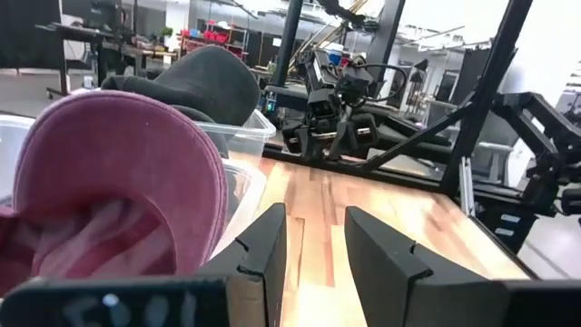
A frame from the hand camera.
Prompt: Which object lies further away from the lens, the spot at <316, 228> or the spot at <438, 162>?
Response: the spot at <438, 162>

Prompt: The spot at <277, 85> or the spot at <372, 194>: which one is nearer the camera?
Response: the spot at <372, 194>

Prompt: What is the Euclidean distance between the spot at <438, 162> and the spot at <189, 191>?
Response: approximately 75.6 centimetres

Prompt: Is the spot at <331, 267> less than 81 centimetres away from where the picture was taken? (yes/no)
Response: yes

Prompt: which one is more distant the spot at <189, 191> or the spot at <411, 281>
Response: the spot at <189, 191>

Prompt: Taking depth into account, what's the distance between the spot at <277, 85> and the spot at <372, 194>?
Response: approximately 57.0 centimetres

